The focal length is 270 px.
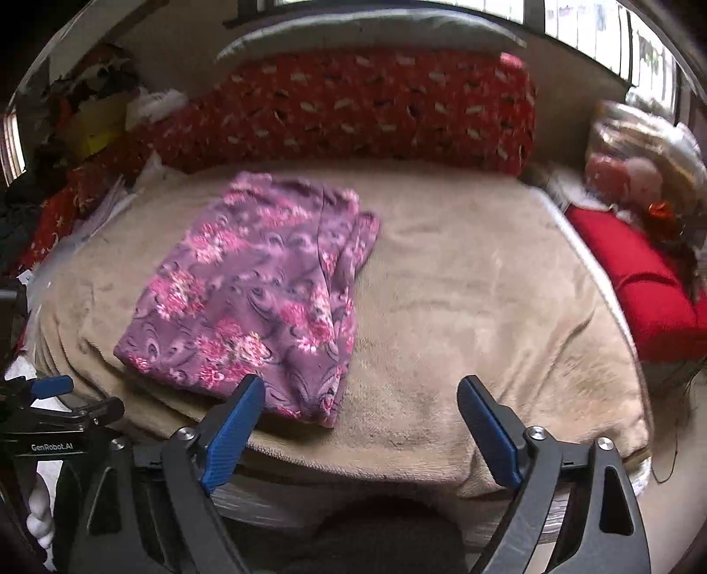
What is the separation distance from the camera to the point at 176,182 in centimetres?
52.2

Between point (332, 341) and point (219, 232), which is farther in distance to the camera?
point (219, 232)

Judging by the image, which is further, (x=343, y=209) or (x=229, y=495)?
(x=343, y=209)

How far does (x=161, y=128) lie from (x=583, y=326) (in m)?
1.048

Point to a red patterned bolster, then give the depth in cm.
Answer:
(354, 106), 49.6 cm

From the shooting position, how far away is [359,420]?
187mm

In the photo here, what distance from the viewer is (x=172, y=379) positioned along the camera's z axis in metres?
0.176

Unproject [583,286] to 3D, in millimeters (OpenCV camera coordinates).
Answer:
(288, -20, 257)

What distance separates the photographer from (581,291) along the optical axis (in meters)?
0.253

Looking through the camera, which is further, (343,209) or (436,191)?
(436,191)

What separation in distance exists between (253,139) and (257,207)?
0.420m

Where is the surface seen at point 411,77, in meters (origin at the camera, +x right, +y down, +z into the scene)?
(0.117, -0.487, 0.431)

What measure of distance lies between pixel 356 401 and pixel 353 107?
0.595 meters

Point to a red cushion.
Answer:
(650, 283)

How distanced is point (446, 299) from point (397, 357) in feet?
0.271

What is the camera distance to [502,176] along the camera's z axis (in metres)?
0.485

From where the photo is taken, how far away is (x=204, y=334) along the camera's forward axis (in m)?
0.198

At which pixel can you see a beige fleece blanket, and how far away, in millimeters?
(486, 274), 279 millimeters

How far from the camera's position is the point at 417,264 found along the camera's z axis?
0.291m

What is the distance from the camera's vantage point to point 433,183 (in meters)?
0.442
